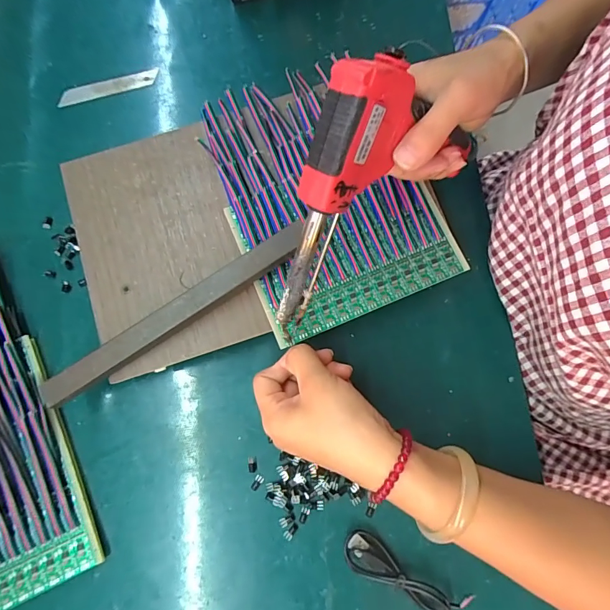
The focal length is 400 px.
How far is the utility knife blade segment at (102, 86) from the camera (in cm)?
40.2
